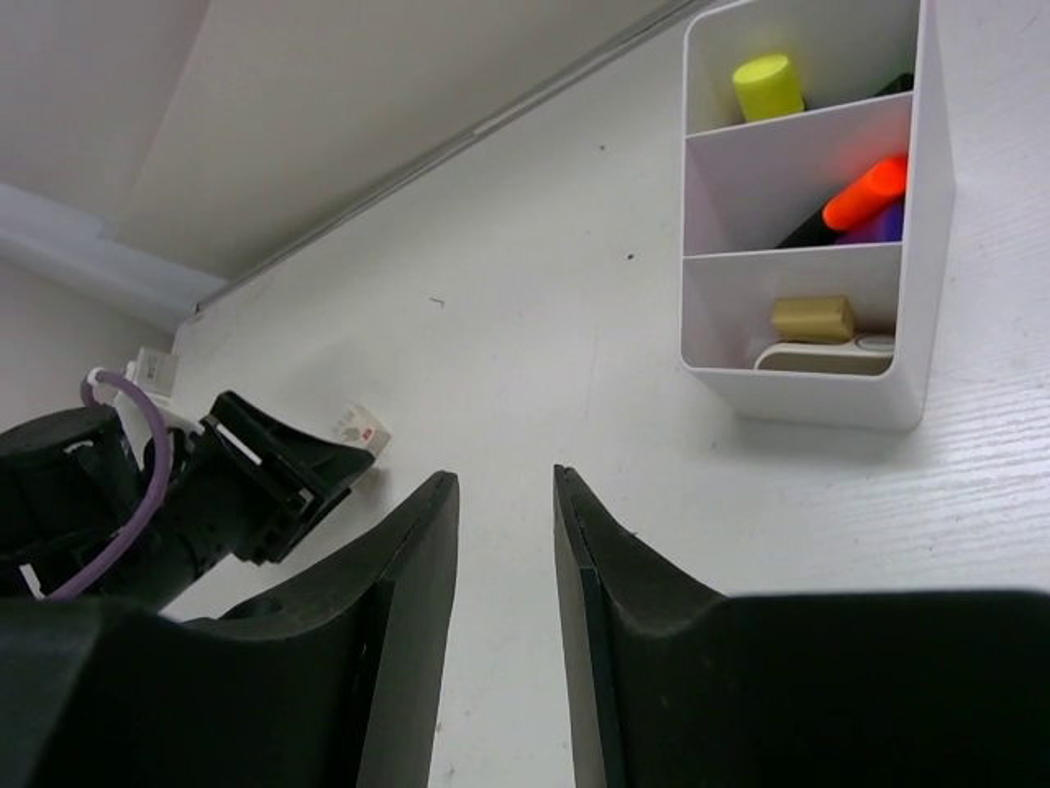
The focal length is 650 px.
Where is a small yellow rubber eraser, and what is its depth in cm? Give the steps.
Location: (826, 320)
Endpoints: (814, 297), (814, 342)
Span in pixels = 342 - 297 = 45 px
Physical span ≈ 2.1 cm
Distance = focal length * physical span / span in pixels = 650 * 2.1 / 45 = 30.3 cm
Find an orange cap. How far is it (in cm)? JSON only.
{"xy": [880, 187], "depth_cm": 26.1}
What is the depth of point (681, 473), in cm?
36.3
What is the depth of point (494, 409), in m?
0.47
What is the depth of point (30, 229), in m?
0.80
